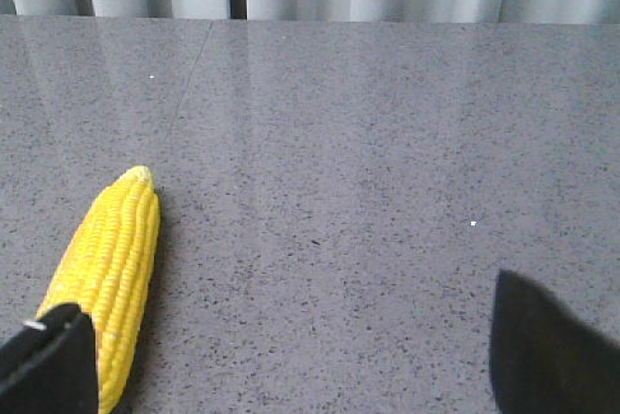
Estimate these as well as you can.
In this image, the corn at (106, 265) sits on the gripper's left.
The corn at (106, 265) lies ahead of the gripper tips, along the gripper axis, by 19 cm.
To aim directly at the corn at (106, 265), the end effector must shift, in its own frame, down.
